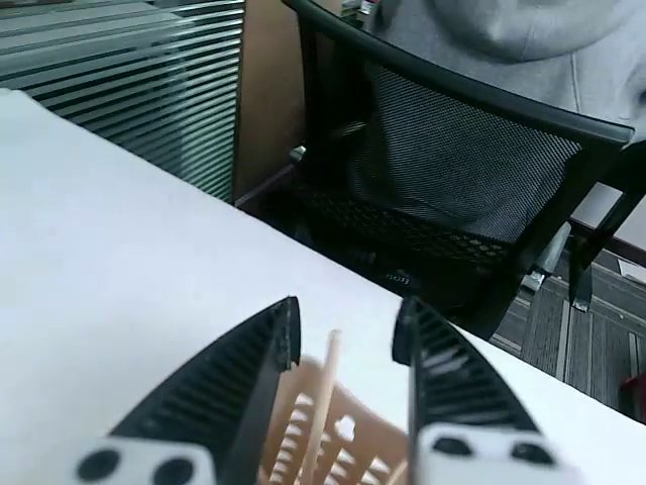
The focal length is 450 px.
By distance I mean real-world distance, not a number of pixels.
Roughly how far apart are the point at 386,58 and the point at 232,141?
694mm

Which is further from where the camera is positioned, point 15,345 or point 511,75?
point 511,75

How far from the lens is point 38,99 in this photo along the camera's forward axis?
0.754 meters

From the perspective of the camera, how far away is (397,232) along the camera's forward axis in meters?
0.817

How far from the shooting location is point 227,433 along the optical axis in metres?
0.082

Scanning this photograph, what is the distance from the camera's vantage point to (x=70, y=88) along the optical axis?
0.789 meters

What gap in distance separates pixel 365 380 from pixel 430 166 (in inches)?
16.32

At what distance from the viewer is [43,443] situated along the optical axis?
309 mm

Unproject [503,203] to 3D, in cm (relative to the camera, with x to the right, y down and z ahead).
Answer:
(26.0, -6.0, 69.5)

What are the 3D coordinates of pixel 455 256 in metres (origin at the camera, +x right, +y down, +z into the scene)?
(0.211, 0.023, 0.778)

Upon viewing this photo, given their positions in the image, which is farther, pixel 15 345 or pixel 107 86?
pixel 107 86

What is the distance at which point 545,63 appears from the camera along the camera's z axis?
2.251 feet

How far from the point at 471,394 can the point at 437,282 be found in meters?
0.736

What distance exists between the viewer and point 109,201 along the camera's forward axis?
1.695 ft

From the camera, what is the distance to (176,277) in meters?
0.451

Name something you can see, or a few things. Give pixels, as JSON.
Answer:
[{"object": "black mesh chair", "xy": [454, 172]}, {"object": "basket", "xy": [348, 445]}]

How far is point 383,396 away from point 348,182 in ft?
1.695

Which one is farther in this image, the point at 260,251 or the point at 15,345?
the point at 260,251
